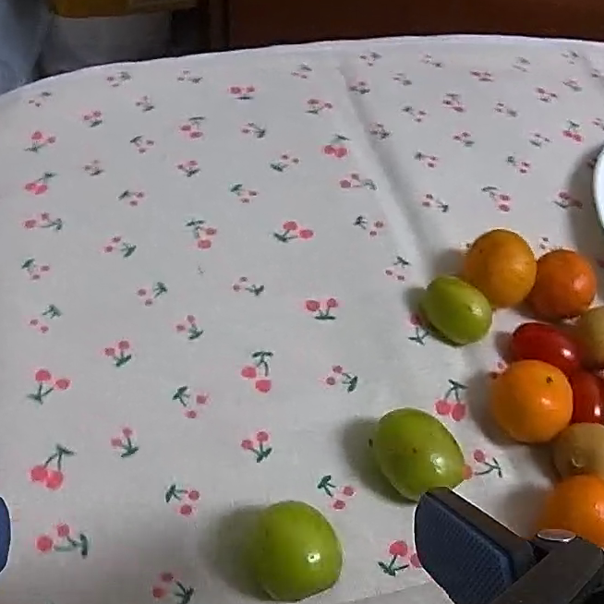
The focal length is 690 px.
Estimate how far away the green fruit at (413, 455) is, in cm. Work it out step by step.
True span ≈ 2.8 cm
Edges: (384, 476), (448, 431)
Span in the image = √((448 − 384)² + (476 − 431)²) = 78 px
Depth = focal length × true span ÷ span in the image = 690 × 2.8 ÷ 78 = 24.8 cm
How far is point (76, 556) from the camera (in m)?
0.228
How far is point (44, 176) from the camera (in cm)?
34.0
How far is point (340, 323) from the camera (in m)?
0.286
